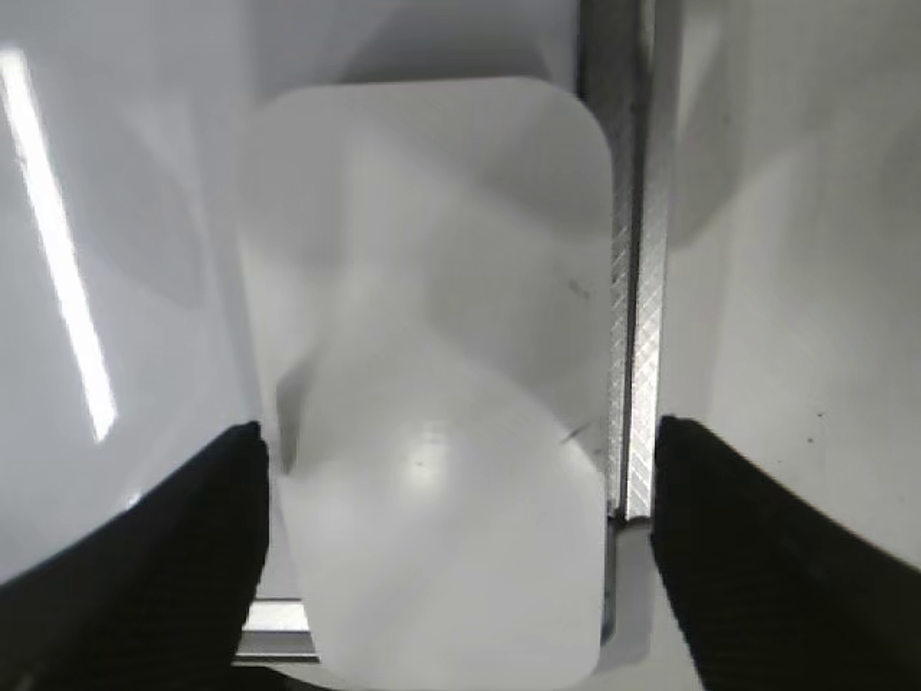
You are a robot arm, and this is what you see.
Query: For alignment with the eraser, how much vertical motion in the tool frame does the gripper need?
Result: Up by 13mm.
